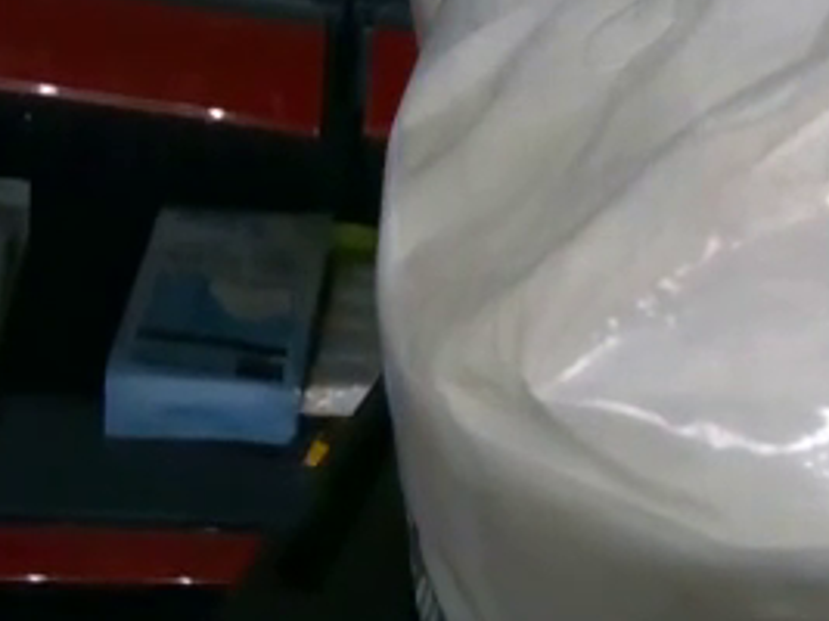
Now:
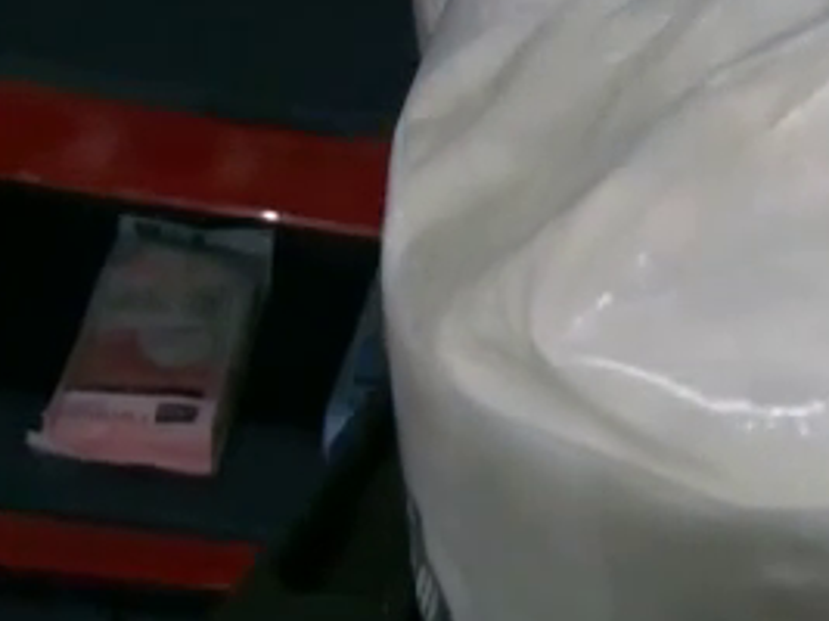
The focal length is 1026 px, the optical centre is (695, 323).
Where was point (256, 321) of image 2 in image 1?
[11, 276]
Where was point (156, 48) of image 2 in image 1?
out of view
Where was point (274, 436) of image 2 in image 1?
[43, 402]
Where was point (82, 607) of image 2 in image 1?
out of view
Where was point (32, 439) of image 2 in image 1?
out of view
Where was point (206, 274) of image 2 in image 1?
out of view
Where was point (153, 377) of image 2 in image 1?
out of view
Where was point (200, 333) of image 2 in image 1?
out of view
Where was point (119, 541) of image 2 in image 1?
out of view
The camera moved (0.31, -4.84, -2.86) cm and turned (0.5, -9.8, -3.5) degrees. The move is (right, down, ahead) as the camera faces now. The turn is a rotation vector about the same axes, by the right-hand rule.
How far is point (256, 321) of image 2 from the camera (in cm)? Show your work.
In image 1: (11, 276)
Lens distortion: small
With the camera's turn undone = (11, 276) rotated by (-0.5, 9.8, 3.5) degrees = (244, 256)
Shift in y = 256 - 321 = -65 px
Pixels from centre = 256 - 323 = -67 px
Depth = (focal length × move down - pixels from centre × move ahead) / shift = (1026 × (-4.84) - (-67) × (-2.86)) / (-65) = (-4965.84 - 191.62) / (-65) = -5157.46 / (-65) = 79.3 cm
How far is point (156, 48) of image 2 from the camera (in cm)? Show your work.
In image 1: out of view, so can't triangulate
Depth ≈ 40.5 cm
